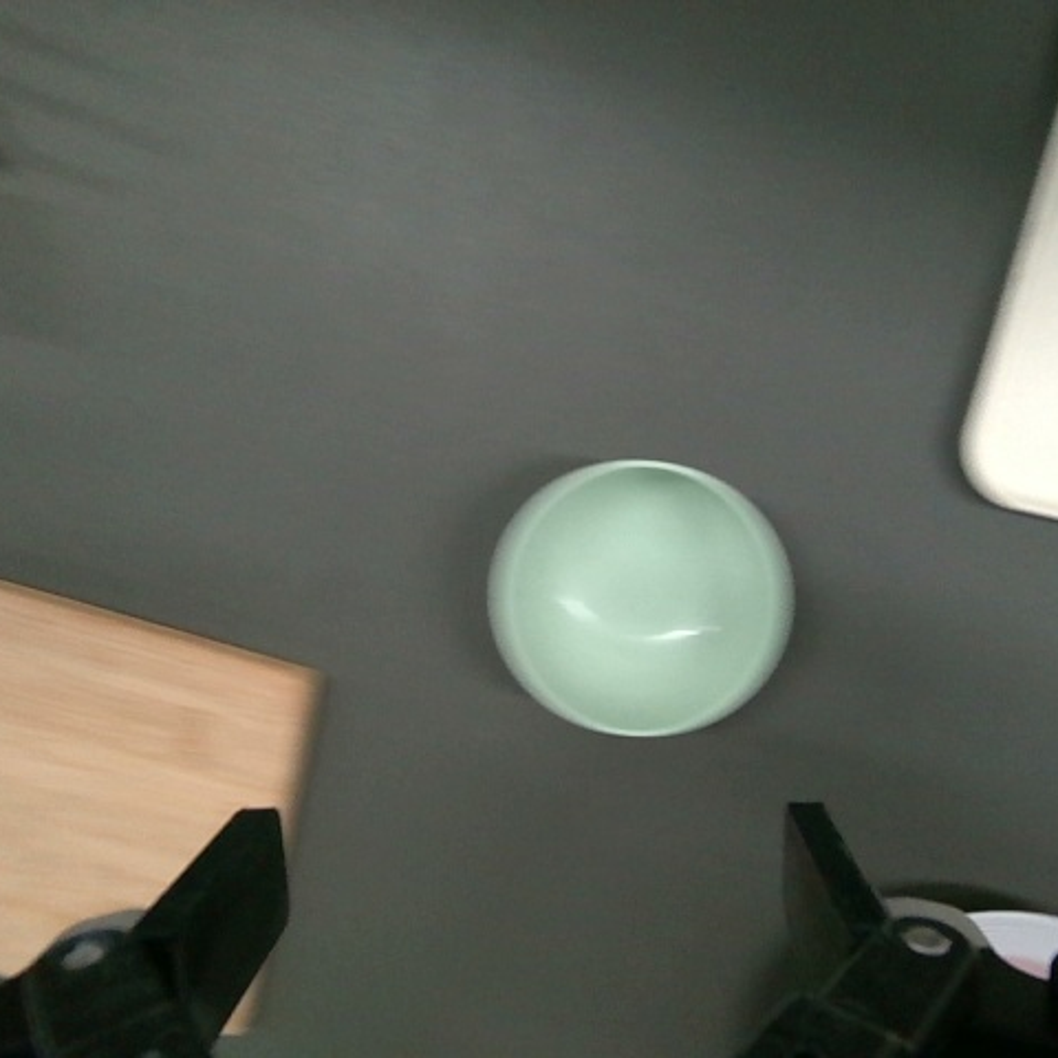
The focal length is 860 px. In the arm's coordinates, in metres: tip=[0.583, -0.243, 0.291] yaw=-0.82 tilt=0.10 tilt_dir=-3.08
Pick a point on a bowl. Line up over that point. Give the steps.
Bowl: at (640, 594)
Where the gripper would land: (605, 566)
Error right in the picture ~ 0.019 m
Error up in the picture ~ -0.015 m
Picture right, in the arm's axes = (cos(yaw), sin(yaw)) = (cos(-0.82), sin(-0.82)) = (0.682, -0.731)
Picture up, in the arm's axes = (-sin(yaw), cos(yaw)) = (0.731, 0.682)
Move = error right * picture right + error up * picture up = 0.019 * (0.682, -0.731) + (-0.015) * (0.731, 0.682) = (0.002, -0.024) m
Goal = tip + move = (0.583, -0.243) + (0.002, -0.024) = (0.585, -0.267) m
Length of the move = sqrt(0.002**2 + (-0.024)**2) = 0.024 m
Lined up to begin with (within 0.02 m)? 0.024 >= 0.02, so no
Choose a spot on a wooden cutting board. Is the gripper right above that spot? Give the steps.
Wooden cutting board: at (67, 743)
Where the gripper would land: (605, 566)
Error right in the picture ~ -0.306 m
Error up in the picture ~ -0.100 m
Picture right, in the arm's axes = (cos(yaw), sin(yaw)) = (cos(-0.82), sin(-0.82)) = (0.682, -0.731)
Picture up, in the arm's axes = (-sin(yaw), cos(yaw)) = (0.731, 0.682)
Move = error right * picture right + error up * picture up = -0.306 * (0.682, -0.731) + (-0.100) * (0.731, 0.682) = (-0.282, 0.155) m
Goal = tip + move = (0.583, -0.243) + (-0.282, 0.155) = (0.301, -0.088) m
Length of the move = sqrt((-0.282)**2 + 0.155**2) = 0.322 m
Lined up (within 0.02 m)? 0.322 >= 0.02, so no
